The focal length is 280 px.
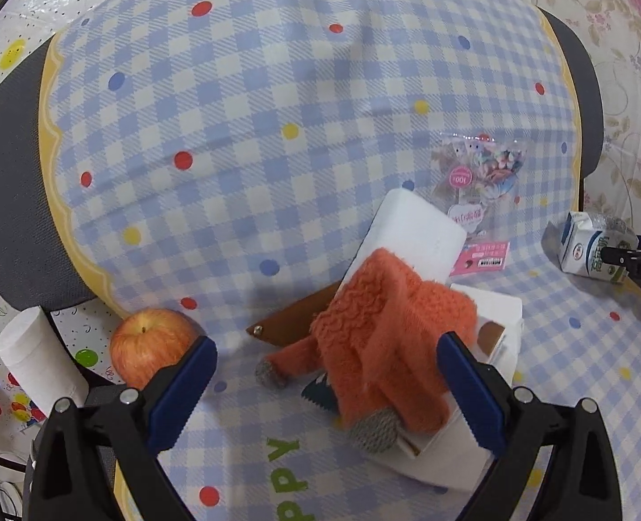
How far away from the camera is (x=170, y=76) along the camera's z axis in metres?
0.129

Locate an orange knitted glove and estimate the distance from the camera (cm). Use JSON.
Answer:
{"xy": [385, 323], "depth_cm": 13.3}

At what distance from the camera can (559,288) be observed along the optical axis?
0.212 m

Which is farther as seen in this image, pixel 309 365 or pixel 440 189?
pixel 440 189

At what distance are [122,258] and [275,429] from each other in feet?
0.555

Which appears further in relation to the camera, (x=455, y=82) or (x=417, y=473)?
(x=455, y=82)

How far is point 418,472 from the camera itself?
0.351 feet

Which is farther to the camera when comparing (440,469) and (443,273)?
(443,273)

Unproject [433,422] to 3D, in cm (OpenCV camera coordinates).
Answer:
(5.2, 7.4, 10.3)

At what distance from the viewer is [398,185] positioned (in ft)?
0.688

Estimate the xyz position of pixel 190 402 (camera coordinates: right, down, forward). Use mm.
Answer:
(-46, 50, 80)

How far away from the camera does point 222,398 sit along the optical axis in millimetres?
183

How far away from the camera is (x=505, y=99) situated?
188 mm

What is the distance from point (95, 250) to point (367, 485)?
247 millimetres

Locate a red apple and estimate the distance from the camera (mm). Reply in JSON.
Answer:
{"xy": [148, 346], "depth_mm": 170}

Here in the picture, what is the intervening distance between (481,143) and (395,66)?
0.347 ft

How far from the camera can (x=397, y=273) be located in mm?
146

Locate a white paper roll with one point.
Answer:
(37, 359)

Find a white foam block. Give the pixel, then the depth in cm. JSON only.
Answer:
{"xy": [412, 234], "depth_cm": 18.4}

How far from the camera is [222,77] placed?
0.447 ft

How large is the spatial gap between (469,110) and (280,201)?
0.592 feet
